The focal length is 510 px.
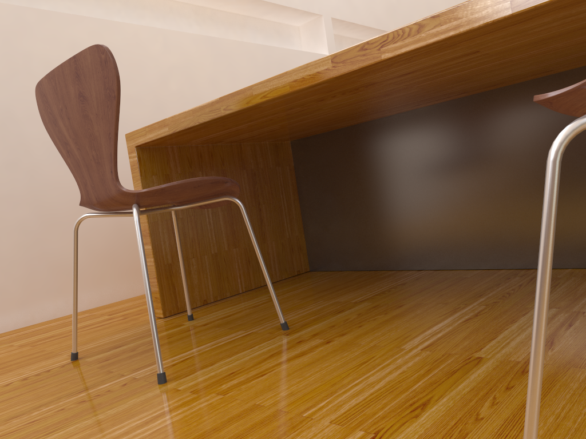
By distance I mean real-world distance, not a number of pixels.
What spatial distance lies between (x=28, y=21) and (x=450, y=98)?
161 cm

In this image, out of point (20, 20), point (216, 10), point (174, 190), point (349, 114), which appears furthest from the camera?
point (216, 10)

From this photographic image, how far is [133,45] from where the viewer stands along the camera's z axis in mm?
2287

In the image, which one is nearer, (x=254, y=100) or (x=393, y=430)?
(x=393, y=430)

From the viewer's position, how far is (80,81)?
106 centimetres

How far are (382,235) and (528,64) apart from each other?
82cm

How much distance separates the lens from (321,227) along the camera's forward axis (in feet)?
6.83

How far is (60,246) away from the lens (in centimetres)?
199

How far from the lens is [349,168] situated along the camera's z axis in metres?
1.95

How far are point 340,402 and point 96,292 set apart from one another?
1555 millimetres

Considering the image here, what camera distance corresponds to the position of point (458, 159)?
1.65 m

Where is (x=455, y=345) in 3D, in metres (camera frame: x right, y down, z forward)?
(0.31, 0.24, 0.97)

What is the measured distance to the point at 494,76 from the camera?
1.32 metres

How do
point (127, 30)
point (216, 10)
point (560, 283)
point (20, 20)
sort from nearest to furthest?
point (560, 283), point (20, 20), point (127, 30), point (216, 10)

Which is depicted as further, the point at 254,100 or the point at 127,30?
the point at 127,30

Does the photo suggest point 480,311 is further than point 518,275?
No

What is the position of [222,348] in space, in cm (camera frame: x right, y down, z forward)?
(-17, 30, 119)

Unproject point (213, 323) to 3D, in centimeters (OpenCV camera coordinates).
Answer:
(-23, 30, 147)

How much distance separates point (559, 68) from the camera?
136 cm

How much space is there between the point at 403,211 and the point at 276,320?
2.25 ft

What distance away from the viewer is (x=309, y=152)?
2.07 metres

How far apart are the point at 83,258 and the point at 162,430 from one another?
56.2 inches

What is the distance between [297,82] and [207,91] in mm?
1558
